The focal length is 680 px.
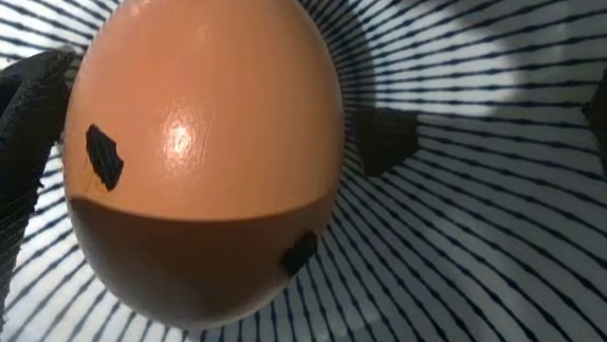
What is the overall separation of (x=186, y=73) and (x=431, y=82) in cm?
5.6

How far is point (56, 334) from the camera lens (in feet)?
0.468

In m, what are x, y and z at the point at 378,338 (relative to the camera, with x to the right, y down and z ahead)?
(0.016, 0.035, 0.147)

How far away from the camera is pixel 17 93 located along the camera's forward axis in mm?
99

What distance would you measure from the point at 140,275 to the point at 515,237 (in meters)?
0.075

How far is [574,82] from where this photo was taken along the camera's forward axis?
12.0 cm

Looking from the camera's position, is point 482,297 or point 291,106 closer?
point 291,106

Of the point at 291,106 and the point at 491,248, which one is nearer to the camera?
the point at 291,106

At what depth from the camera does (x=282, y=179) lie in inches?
3.41

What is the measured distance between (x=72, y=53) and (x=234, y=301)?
0.185 feet

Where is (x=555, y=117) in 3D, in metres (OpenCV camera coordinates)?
(0.045, -0.010, 0.123)

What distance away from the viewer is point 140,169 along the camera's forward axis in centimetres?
8.4

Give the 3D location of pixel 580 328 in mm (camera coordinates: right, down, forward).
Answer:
(51, 29, 130)

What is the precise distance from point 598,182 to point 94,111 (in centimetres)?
8.8

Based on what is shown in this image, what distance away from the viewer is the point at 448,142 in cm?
13.0

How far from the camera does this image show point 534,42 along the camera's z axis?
4.68 inches

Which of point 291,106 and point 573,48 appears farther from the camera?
point 573,48

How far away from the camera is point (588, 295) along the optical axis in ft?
0.422

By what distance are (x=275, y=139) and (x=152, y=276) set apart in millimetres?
25

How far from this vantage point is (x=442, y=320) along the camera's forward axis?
0.466 ft

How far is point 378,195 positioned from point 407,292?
0.91 inches
